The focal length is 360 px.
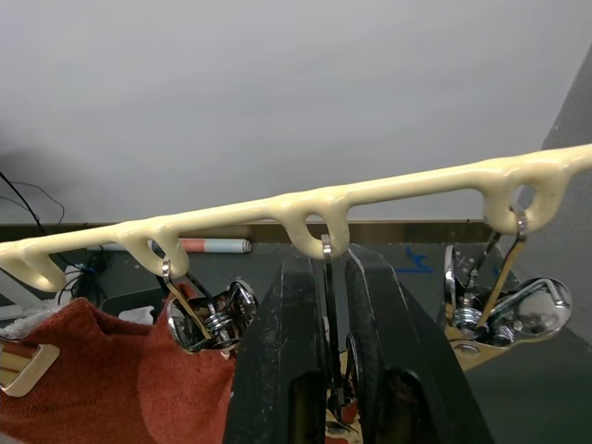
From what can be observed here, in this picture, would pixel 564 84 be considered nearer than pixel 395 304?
No

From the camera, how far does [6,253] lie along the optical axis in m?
0.091

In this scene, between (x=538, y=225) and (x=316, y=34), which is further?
(x=316, y=34)

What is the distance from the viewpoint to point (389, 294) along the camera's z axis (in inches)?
2.87

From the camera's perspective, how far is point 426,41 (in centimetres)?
66.1

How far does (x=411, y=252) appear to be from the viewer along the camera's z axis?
3.353 ft

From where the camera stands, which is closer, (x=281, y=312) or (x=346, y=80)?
(x=281, y=312)

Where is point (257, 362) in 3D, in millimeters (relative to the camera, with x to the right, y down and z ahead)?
(-7, 24, 62)

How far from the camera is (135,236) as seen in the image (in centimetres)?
8.9

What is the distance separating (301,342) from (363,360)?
1.2 cm

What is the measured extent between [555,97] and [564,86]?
2.5 centimetres

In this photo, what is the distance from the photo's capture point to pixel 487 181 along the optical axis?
7.4 cm

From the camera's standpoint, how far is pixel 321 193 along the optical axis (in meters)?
0.080

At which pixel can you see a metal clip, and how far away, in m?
(326, 248), 0.082 m

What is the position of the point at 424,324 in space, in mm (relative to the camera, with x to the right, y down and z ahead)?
(24, 19, 67)

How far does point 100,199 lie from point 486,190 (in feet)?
3.764

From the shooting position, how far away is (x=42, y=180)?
1008 mm

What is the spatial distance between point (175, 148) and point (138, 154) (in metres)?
0.106
